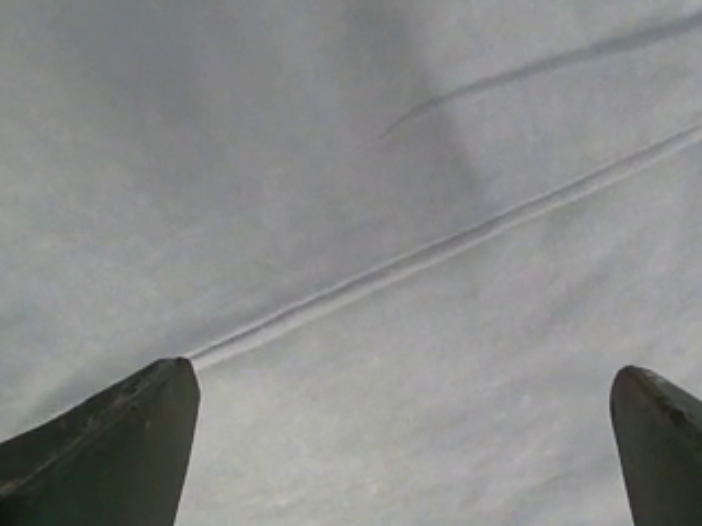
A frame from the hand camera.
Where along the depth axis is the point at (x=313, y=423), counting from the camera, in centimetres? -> 23.3 centimetres
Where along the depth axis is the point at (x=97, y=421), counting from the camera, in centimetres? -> 11.3 centimetres
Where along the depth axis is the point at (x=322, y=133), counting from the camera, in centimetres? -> 19.6 centimetres
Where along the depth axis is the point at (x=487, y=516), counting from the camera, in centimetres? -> 24.8 centimetres
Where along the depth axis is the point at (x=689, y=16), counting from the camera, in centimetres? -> 18.4 centimetres
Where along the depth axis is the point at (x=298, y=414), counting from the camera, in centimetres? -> 23.1 centimetres
